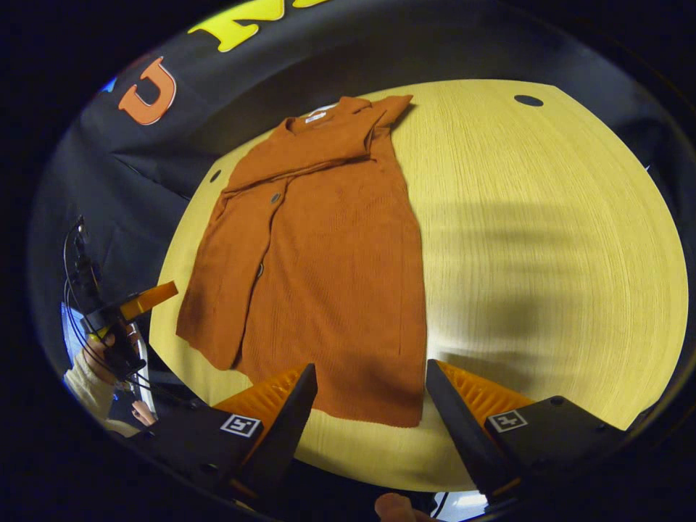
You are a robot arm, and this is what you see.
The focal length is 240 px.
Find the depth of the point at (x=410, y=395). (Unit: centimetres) 14.7 cm
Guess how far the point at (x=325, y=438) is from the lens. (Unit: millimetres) 165 mm
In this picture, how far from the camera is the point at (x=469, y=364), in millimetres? 142 mm
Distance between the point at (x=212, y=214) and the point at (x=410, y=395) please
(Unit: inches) 20.1 in
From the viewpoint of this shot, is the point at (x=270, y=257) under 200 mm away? no
